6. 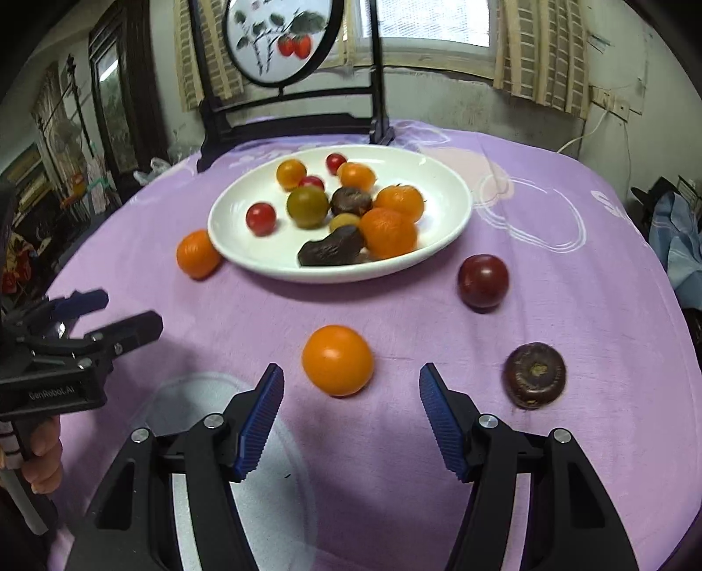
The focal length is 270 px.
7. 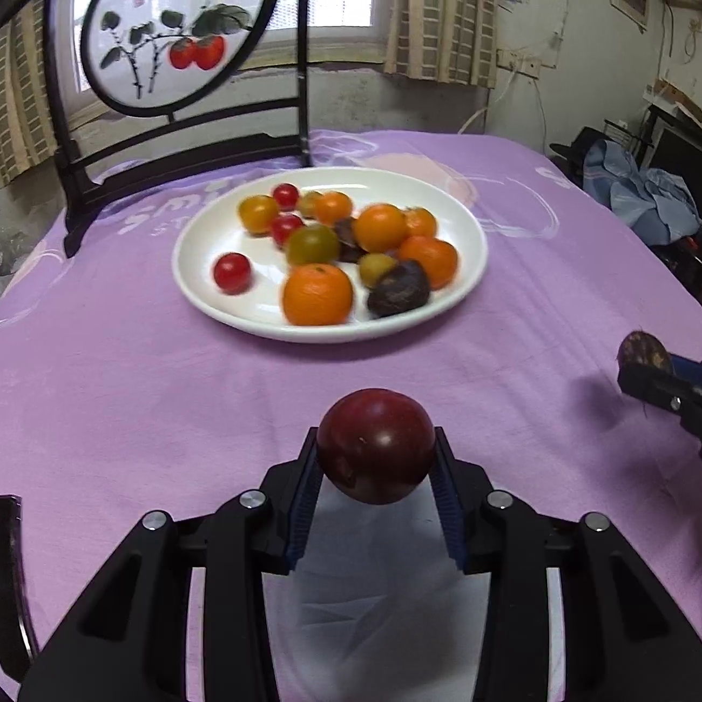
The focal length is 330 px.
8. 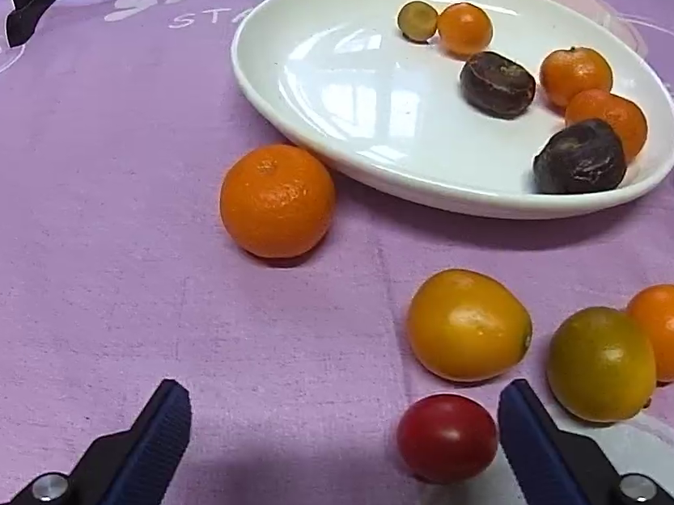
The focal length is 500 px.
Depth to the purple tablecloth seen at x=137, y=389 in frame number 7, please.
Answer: 18.2 centimeters.
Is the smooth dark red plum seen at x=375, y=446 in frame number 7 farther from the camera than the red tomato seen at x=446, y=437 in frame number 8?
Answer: No.
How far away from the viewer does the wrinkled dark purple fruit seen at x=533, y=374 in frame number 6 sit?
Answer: 12.6 centimeters.
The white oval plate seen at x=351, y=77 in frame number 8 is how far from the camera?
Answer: 27.3 centimeters.
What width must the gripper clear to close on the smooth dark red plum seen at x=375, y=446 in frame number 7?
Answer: 3.6 centimeters.
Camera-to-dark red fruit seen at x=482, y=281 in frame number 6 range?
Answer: 16.2 centimeters.
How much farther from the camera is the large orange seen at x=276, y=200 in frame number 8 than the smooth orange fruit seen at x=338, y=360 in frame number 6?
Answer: 4.6 centimeters.
